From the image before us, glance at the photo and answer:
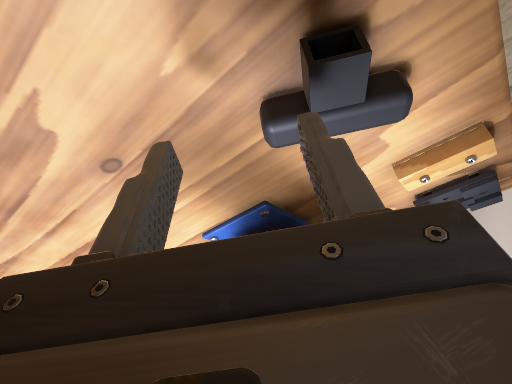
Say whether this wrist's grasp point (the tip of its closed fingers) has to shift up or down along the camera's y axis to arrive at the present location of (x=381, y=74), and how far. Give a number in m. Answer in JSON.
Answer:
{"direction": "up", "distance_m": 0.053}

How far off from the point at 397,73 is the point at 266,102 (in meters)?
0.087

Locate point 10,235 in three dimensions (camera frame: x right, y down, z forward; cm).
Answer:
(-28.1, 5.0, 33.7)

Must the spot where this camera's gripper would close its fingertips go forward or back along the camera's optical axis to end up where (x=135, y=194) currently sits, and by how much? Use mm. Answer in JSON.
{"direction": "back", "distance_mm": 38}

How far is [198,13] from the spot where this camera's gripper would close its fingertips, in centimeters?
7.5

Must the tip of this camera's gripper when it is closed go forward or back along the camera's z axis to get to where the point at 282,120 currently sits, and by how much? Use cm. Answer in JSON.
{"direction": "forward", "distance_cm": 4.2}

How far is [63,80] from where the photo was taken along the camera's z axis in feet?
0.597

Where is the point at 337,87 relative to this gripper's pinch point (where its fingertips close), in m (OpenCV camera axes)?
(0.057, -0.037, 0.021)

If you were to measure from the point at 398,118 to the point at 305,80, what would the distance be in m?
0.069

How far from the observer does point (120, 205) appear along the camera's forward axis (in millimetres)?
110

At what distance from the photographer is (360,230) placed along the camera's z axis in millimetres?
63

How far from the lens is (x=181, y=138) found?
0.235 meters

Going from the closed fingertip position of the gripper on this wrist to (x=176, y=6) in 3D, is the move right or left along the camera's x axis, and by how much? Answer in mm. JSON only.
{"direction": "left", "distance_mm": 32}

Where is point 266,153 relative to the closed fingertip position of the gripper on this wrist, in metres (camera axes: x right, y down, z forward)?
(0.019, -0.010, 0.111)

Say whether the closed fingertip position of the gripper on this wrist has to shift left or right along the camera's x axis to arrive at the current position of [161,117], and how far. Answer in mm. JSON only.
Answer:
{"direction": "left", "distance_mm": 59}

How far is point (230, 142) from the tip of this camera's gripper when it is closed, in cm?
9.7

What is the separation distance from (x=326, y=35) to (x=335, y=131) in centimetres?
5.9

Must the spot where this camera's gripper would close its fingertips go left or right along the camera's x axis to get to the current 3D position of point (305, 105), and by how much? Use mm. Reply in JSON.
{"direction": "right", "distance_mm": 42}

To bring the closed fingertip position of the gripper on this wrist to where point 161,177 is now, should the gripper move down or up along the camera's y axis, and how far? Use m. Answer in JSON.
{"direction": "down", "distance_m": 0.018}

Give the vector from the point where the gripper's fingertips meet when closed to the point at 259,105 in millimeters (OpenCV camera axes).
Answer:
(12, -39, 64)
